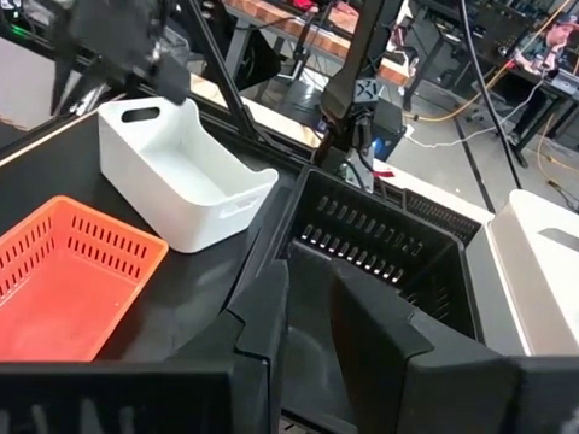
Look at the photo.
1. Depth-wise, pixel (x=387, y=264) or pixel (x=105, y=322): which comes first? Reply in plain English.
It's pixel (x=387, y=264).
2. Give me the range from the camera to pixel (x=372, y=236). Give it in cm. Reply in plain English.
26.4cm from the camera.
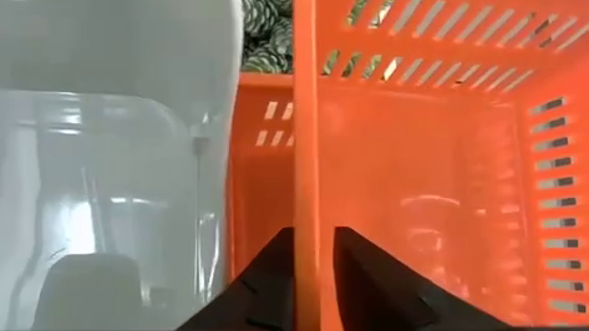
3. Depth-wise, pixel (x=414, y=289) or pixel (x=537, y=47): which comes first? Reply in plain English.
It's pixel (x=414, y=289).
4. Give me the range from the camera to pixel (x=248, y=18). Give it in cm. Reply in plain English.
23.1cm from the camera.
